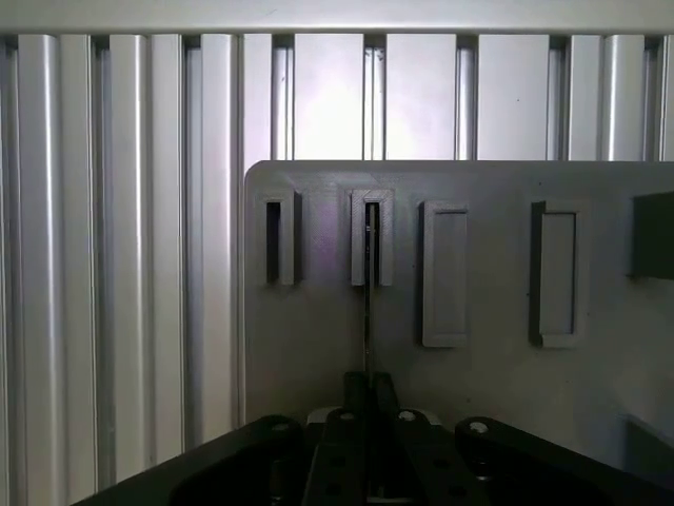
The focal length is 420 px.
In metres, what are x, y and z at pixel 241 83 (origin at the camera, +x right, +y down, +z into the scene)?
(-0.041, -0.076, 0.179)

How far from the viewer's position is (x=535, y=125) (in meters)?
0.177

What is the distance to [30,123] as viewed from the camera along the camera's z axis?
180mm

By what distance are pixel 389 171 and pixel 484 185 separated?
4.0 centimetres

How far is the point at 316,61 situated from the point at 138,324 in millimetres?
138

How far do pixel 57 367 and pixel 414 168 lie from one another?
0.585ft

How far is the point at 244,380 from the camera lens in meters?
0.182

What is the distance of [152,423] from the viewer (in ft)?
0.599

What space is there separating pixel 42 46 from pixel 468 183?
19.2 centimetres

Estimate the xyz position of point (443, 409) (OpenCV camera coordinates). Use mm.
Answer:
(45, 64, 174)

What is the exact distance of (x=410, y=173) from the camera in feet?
0.564

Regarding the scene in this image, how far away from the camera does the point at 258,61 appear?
178mm

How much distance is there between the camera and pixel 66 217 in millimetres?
181

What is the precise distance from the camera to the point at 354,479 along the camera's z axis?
0.080m

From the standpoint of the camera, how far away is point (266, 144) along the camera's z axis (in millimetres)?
179

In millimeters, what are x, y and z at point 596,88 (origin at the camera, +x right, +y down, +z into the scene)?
(113, -73, 177)

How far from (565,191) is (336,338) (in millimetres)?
113

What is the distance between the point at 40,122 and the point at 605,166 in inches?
9.55
